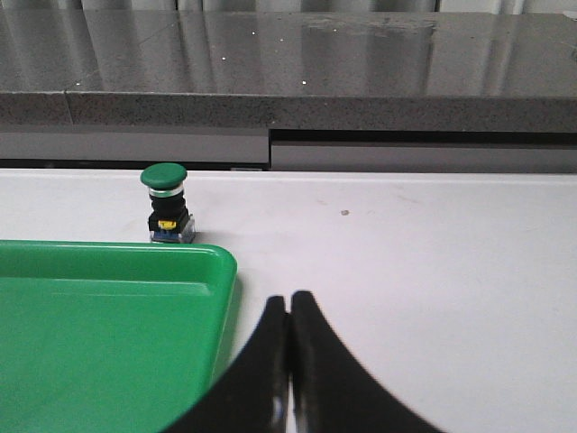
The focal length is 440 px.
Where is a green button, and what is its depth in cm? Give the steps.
Pixel: (165, 175)
Endpoints: (141, 175), (186, 175)
Apparent span = 186 - 141 = 45 px
Actual span ≈ 3.7 cm
Distance from the camera = focal length × actual span / apparent span = 440 × 3.7 / 45 = 36.2 cm
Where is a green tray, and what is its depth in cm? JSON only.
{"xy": [111, 327], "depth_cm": 33.0}
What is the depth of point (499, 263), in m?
0.396
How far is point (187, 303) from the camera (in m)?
0.352
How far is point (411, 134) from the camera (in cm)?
53.2
